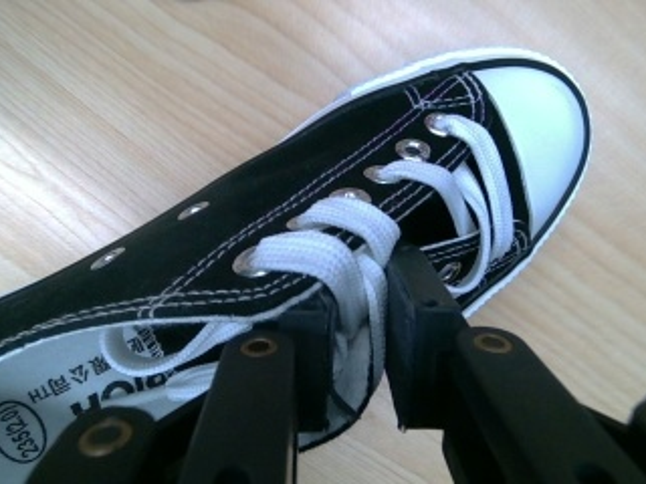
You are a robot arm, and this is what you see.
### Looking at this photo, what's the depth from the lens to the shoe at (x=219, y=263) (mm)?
95

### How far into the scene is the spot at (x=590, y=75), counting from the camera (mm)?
199

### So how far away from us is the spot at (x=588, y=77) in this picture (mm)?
199

